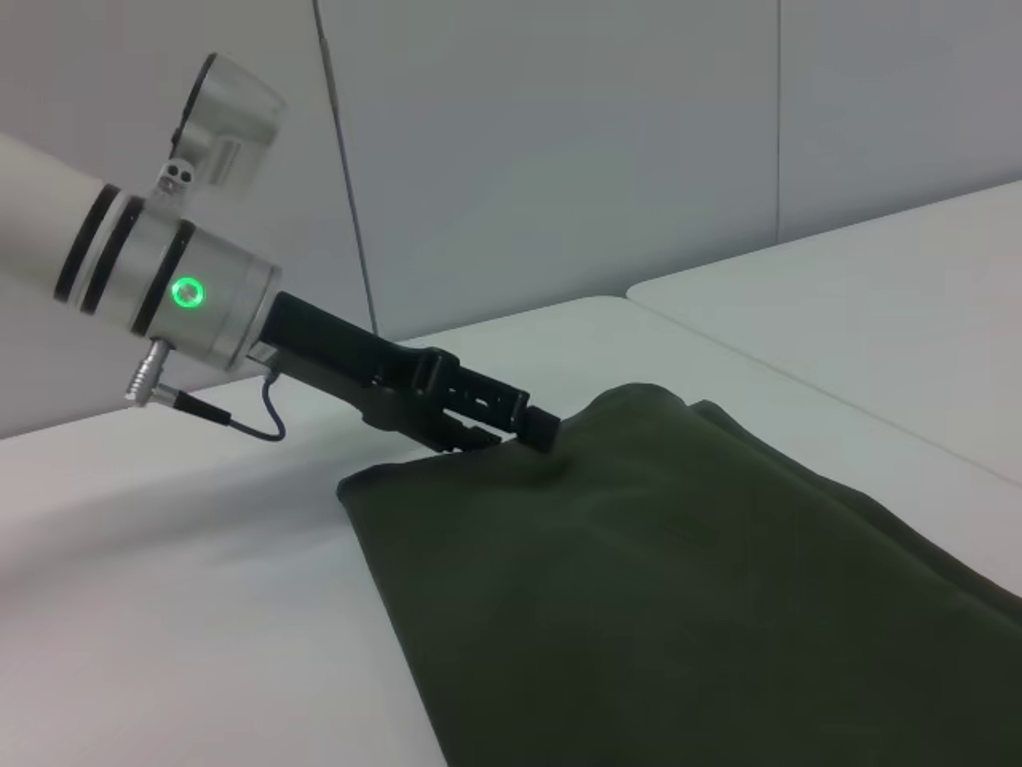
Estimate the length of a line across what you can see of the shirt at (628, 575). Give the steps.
True size ≈ 26.8 cm
Edges: (372, 575), (981, 575)
Size in pixels = 981 - 372 = 609 px
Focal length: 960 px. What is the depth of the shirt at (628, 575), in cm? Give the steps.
Distance = focal length · true size / size in pixels = 960 · 26.8 / 609 = 42.2 cm
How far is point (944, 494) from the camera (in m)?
0.472
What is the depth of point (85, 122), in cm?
62.9
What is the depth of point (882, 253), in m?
0.833
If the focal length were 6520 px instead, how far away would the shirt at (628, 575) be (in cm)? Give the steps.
Distance = focal length · true size / size in pixels = 6520 · 26.8 / 609 = 286.9 cm
